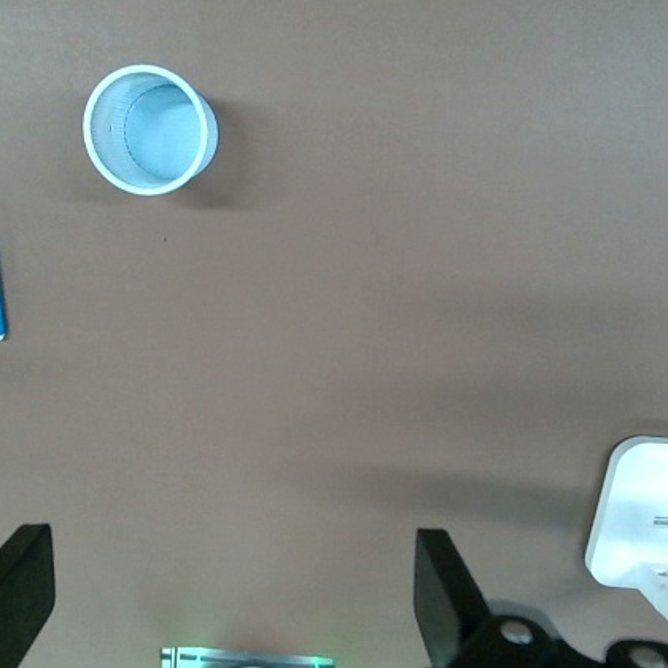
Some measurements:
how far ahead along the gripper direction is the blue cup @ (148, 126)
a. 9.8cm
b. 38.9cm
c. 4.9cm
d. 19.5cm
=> b
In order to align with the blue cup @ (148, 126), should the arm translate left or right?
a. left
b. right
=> a
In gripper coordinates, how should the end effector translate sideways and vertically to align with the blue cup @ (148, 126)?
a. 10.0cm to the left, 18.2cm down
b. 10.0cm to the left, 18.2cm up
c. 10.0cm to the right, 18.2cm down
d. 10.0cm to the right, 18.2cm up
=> b
